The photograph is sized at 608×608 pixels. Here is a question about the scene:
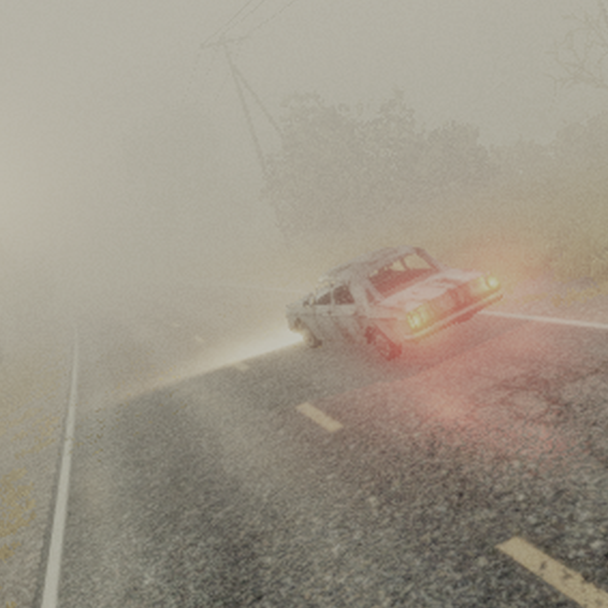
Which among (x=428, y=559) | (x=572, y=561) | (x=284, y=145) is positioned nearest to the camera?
(x=572, y=561)

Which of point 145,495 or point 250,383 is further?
point 250,383

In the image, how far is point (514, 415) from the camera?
7284mm

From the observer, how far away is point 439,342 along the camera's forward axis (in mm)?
10746

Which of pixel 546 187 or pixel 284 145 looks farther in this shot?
pixel 284 145

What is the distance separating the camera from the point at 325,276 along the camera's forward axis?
11.6m

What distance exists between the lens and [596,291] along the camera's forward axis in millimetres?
10959

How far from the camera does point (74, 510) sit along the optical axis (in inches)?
375

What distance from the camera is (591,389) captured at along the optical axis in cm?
731

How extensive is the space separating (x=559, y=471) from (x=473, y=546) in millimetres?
1110

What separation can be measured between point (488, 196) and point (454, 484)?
842 inches

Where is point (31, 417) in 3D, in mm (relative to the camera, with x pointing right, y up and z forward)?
(-7387, -3000, 18266)

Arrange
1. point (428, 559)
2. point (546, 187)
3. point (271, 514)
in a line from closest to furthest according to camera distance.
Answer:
point (428, 559) < point (271, 514) < point (546, 187)

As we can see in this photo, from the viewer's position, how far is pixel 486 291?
10072 millimetres

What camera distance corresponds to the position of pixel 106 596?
6.79 meters

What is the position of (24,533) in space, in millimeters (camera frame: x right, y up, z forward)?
(-3998, -3221, 9802)

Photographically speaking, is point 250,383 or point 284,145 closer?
point 250,383

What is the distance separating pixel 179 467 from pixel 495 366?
4.33 meters

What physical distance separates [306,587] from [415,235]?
59.4ft

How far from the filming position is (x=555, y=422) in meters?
6.85

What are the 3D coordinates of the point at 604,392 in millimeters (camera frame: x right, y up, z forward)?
(2908, -818, 7165)
